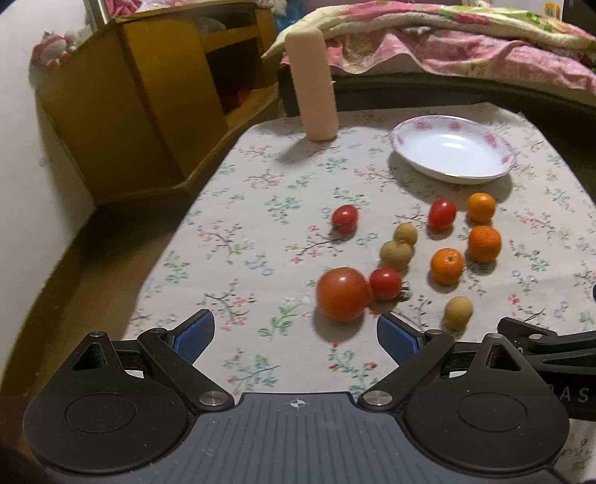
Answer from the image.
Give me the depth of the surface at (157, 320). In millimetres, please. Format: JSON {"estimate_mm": 257}
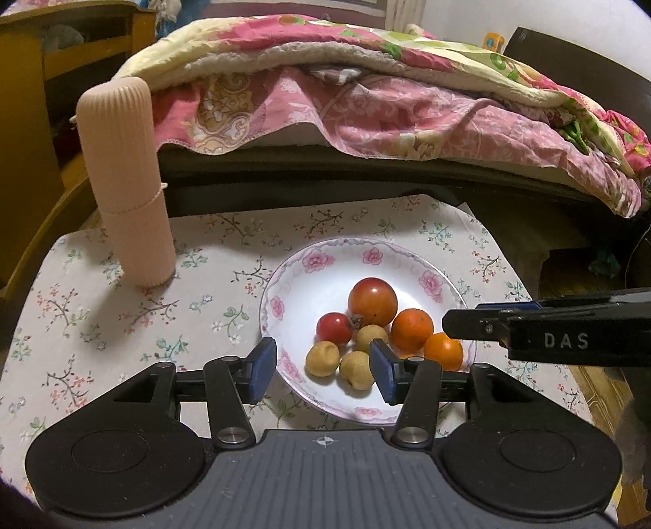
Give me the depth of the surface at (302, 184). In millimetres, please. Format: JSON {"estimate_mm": 348}
